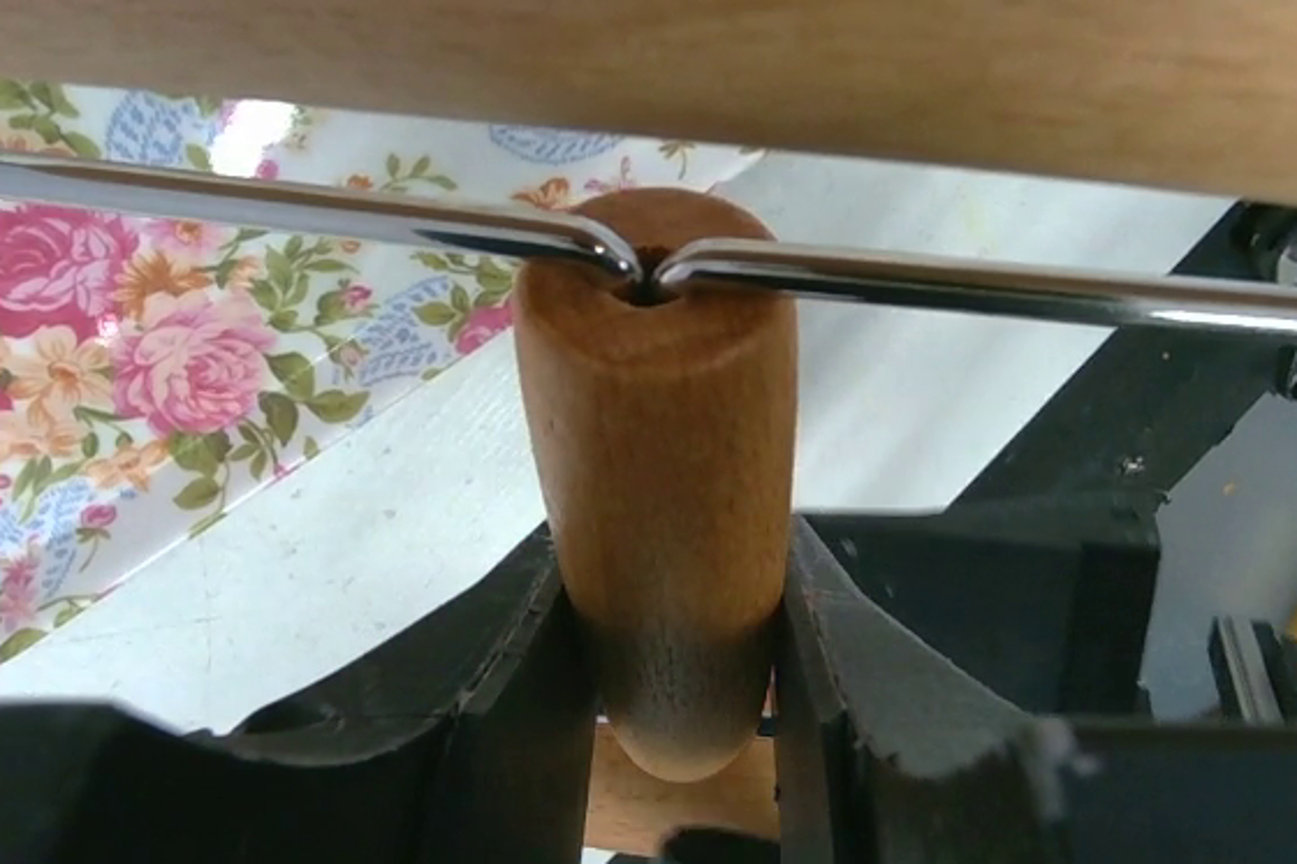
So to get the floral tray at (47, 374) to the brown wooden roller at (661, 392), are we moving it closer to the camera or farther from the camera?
closer
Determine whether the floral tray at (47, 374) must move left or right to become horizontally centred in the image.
right
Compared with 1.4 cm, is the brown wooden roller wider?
yes
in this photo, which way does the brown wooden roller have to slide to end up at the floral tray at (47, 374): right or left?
left
